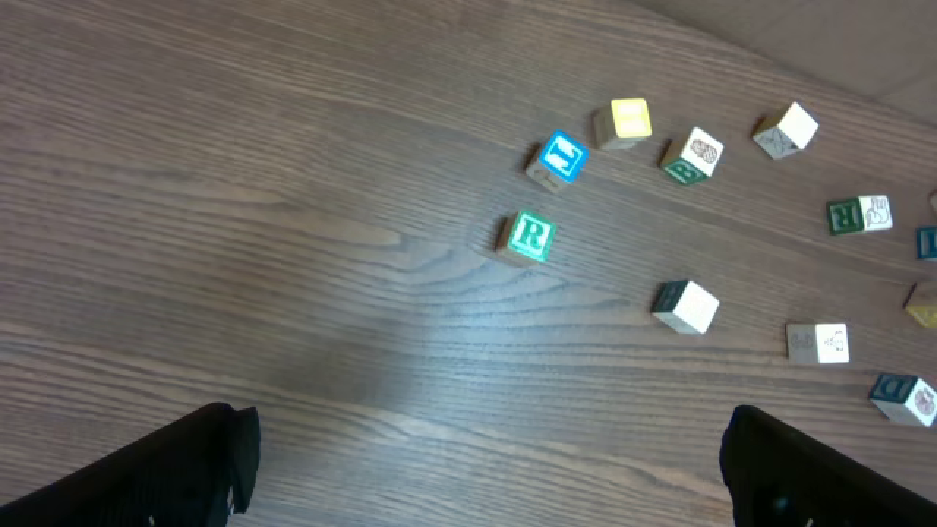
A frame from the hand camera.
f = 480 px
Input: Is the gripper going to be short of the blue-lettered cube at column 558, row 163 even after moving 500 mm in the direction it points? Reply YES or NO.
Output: NO
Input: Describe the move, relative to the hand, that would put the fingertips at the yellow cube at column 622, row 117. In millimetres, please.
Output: Travel 117 mm to the right, 14 mm up and 302 mm forward.
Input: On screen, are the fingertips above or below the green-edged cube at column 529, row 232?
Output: In the frame, the fingertips are below the green-edged cube at column 529, row 232.
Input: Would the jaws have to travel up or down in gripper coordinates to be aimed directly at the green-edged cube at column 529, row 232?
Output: To aim directly at the green-edged cube at column 529, row 232, the end effector must shift, in its own frame, down.
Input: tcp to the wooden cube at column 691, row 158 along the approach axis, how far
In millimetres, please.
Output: The wooden cube at column 691, row 158: 299 mm.
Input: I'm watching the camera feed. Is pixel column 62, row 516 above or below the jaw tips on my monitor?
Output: Pixel column 62, row 516 appears below the jaw tips in the image.
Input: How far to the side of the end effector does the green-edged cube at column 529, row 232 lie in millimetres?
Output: 42 mm to the right, approximately.
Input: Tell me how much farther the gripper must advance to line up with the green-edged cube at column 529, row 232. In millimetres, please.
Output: The green-edged cube at column 529, row 232 is 239 mm ahead.
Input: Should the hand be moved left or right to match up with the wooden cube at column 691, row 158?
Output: The wooden cube at column 691, row 158? right.
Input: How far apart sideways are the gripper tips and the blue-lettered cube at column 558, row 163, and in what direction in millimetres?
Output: Close to 65 mm to the right.
